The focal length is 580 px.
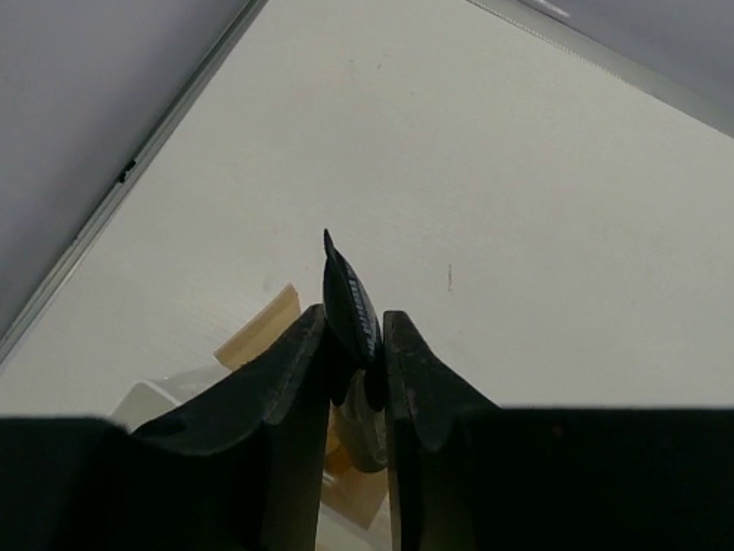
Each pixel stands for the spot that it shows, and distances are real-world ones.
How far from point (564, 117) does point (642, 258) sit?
10.6 centimetres

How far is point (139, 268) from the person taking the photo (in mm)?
331

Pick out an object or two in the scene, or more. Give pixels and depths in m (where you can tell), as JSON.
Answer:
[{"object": "thin black ridged makeup pencil", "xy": [349, 298], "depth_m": 0.113}, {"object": "metal rail", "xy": [533, 24], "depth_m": 0.405}, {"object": "tan wooden stick", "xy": [262, 334]}, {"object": "grey bottle", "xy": [363, 427]}]

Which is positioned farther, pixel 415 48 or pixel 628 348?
pixel 415 48

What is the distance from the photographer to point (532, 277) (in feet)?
1.150

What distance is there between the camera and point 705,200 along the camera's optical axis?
375 mm

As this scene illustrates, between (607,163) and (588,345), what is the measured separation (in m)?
0.123

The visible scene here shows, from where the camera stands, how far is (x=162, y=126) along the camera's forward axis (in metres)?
0.369

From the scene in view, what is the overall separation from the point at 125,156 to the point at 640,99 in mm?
346

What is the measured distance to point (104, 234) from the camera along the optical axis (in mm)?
334

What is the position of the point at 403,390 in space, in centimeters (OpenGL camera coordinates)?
(0.6, -1.8, -9.3)

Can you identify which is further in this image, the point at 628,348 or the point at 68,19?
the point at 628,348

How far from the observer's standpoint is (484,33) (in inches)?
15.46

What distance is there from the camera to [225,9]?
1.257 ft

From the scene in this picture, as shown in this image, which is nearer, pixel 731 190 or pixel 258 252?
pixel 258 252

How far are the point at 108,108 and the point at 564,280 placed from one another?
11.35 inches

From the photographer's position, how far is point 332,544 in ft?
0.986

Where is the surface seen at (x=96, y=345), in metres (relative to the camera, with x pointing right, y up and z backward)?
(-0.147, -0.038, -0.319)
